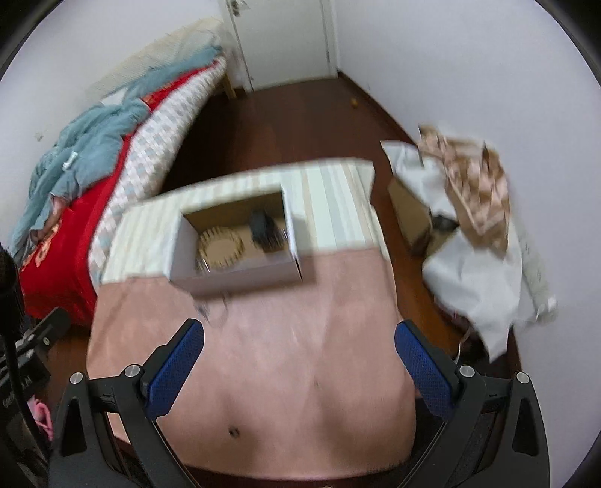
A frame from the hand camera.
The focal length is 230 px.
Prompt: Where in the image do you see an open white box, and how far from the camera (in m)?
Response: column 233, row 280, 0.30 m

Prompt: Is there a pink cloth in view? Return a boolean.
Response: True

